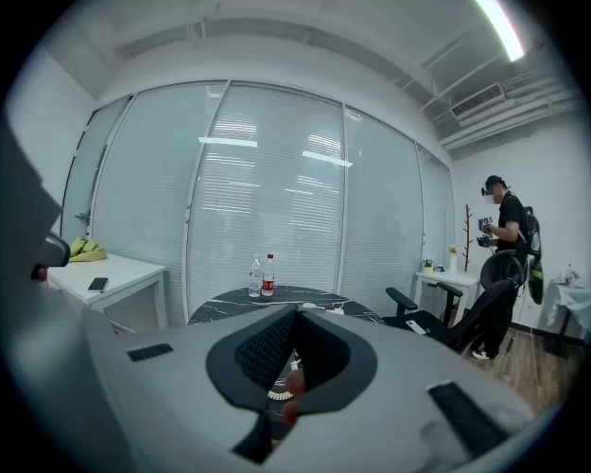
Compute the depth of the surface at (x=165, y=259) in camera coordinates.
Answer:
770mm
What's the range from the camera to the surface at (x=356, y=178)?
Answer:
1061mm
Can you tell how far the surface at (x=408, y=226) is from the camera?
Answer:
1204mm
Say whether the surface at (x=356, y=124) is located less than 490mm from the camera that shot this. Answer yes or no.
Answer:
no
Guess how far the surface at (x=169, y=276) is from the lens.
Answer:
778mm
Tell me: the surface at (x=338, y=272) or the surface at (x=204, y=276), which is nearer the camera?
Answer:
the surface at (x=204, y=276)
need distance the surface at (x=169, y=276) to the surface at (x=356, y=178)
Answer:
1588mm
